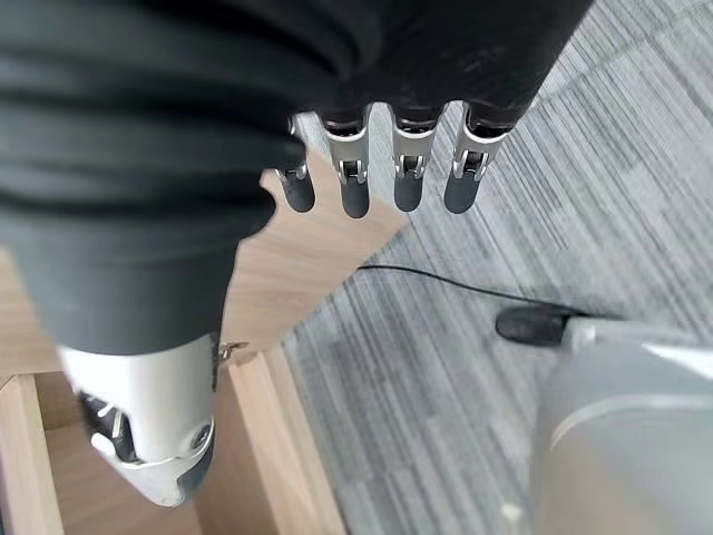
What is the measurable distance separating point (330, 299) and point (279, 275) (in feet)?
0.785

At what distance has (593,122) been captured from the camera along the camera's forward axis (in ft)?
1.802

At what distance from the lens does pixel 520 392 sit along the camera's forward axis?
58.4 centimetres

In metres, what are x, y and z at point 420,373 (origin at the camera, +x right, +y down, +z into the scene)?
(0.155, 0.168, 0.669)

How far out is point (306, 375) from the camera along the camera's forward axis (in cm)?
80.7

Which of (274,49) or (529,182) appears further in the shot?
(529,182)

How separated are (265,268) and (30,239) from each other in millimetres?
485

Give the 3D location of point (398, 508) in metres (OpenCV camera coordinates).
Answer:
(0.113, 0.428, 0.677)

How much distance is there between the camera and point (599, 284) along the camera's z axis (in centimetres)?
53.3

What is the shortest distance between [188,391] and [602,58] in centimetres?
75.7

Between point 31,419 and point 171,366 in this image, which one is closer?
point 171,366

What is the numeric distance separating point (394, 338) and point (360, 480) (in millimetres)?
303

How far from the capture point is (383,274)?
28.33 inches

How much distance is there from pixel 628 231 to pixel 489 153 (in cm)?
52.6

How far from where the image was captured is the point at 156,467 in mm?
79

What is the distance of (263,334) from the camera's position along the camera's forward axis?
714 mm

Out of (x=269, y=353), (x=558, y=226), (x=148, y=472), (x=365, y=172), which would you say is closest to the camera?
(x=148, y=472)

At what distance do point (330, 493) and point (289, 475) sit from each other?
0.098 metres

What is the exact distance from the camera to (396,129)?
13.8 cm

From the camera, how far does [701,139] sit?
480 millimetres

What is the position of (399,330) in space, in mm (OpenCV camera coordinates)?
(119, 89, 696)

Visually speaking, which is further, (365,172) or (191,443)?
(365,172)

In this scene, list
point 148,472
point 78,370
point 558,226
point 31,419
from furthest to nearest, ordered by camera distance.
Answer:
point 558,226 > point 31,419 > point 148,472 > point 78,370
